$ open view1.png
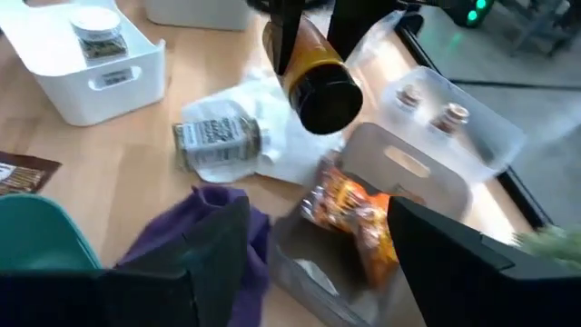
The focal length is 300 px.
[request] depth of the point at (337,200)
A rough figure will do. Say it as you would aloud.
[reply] thirty centimetres
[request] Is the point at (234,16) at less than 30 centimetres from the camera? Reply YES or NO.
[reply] NO
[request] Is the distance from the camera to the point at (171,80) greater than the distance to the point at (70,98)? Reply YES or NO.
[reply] YES
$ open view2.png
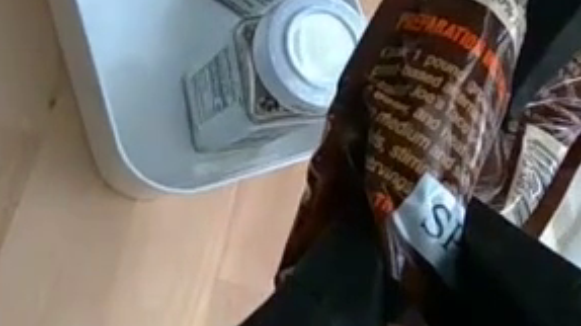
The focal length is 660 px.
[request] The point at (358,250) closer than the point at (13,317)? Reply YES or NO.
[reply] YES
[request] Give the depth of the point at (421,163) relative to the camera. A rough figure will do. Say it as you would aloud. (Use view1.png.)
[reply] thirty-four centimetres
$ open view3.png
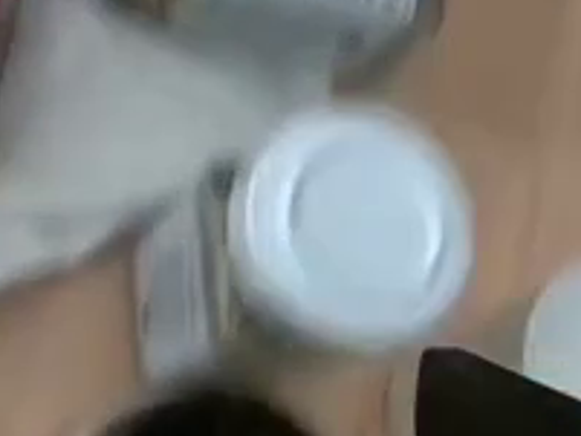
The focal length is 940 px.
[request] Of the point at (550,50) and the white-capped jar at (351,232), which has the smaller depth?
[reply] the white-capped jar at (351,232)
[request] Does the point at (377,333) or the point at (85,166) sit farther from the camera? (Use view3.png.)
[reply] the point at (85,166)
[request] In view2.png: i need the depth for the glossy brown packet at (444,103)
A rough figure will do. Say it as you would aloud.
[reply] nine centimetres
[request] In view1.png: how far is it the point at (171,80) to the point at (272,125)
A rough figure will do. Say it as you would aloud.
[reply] eighteen centimetres
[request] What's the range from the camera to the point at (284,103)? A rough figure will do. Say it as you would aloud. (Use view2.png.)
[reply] twenty-four centimetres
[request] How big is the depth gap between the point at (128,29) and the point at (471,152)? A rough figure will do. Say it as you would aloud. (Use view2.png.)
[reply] twenty-four centimetres
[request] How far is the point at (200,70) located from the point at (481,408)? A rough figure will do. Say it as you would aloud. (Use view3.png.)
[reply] nineteen centimetres
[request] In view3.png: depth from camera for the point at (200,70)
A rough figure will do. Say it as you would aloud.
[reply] twenty-seven centimetres
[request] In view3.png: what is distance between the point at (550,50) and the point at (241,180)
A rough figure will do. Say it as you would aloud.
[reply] twenty centimetres
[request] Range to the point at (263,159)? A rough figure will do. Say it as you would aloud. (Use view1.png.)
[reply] thirty-five centimetres
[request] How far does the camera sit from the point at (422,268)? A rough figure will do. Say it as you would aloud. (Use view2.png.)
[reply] nine centimetres
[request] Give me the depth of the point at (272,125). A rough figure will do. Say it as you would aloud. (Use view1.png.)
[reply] thirty-eight centimetres
